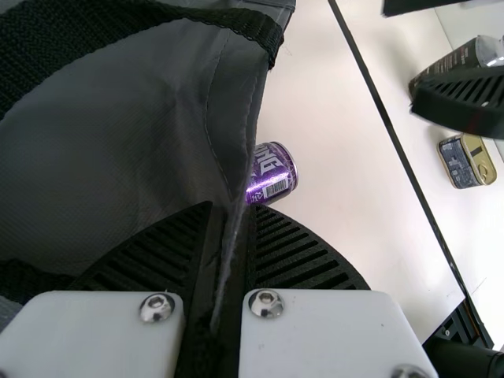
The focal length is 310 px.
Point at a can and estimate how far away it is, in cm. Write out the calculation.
Position in the image: (469, 167)
Edge pixels: (455, 136), (477, 185)
Span in pixels = √((477 - 455)² + (185 - 136)²) = 54 px
Real span ≈ 8.9 cm
Depth = focal length · real span / span in pixels = 310 · 8.9 / 54 = 51.1 cm
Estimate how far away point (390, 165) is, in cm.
47.5
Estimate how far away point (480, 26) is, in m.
0.61
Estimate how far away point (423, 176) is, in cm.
50.9
